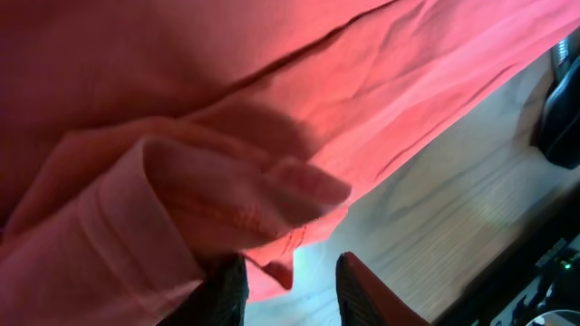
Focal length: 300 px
Tell me the distance from the camera to the red shirt at (317, 91). Report lengths in cm. Leave out the unit. 12
Tell me the distance from the camera to the surface at (149, 97). Report lengths in cm. Leave out the unit. 10
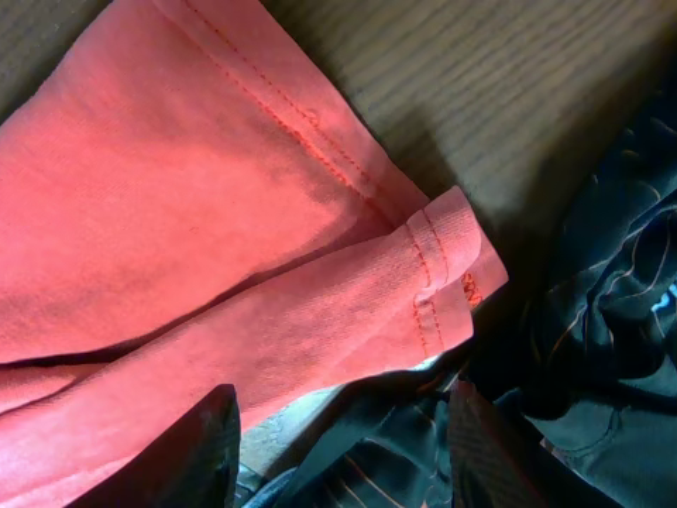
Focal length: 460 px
Tell me the distance from the camera to the red hem at (437, 261). Report lengths in cm. Leave out the unit. 14
Tell me the distance from the camera to the black jersey at (656, 282). Report lengths in cm. Leave out the unit. 14
